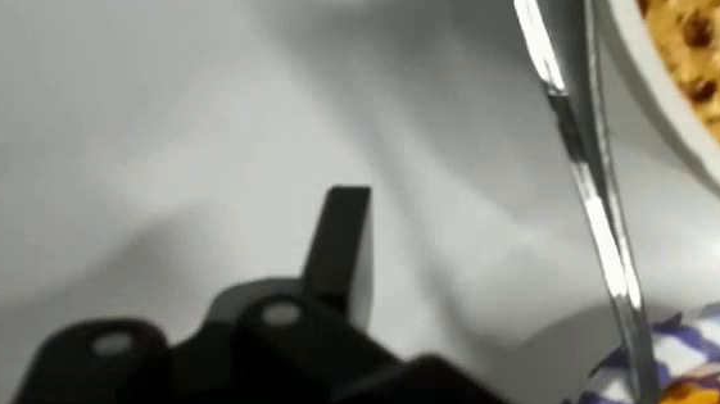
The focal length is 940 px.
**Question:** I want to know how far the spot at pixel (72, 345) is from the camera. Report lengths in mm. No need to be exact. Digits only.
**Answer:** 112

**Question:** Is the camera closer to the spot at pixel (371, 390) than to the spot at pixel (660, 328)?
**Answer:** yes

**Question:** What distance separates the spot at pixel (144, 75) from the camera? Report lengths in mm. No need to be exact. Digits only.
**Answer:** 204

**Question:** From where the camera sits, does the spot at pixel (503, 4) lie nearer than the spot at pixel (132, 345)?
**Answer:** no

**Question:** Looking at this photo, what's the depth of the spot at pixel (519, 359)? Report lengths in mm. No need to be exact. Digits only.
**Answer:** 240

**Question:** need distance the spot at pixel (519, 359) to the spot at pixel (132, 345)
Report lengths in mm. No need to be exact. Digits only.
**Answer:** 147

